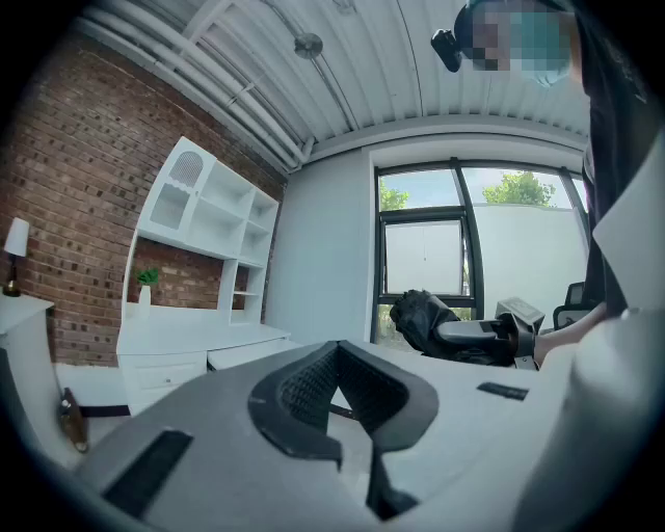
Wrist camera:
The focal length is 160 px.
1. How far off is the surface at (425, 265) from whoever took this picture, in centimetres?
136.2 centimetres.
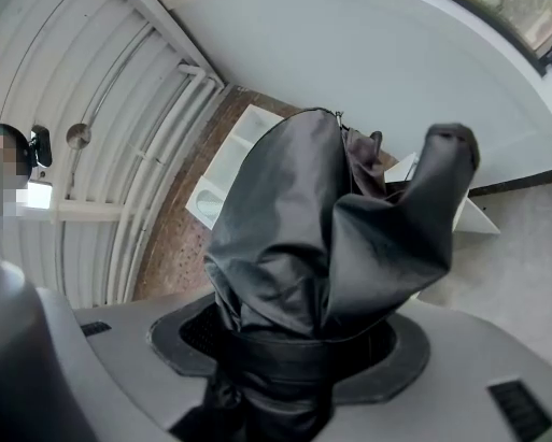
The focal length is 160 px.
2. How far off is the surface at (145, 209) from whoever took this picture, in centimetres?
166.0 centimetres.
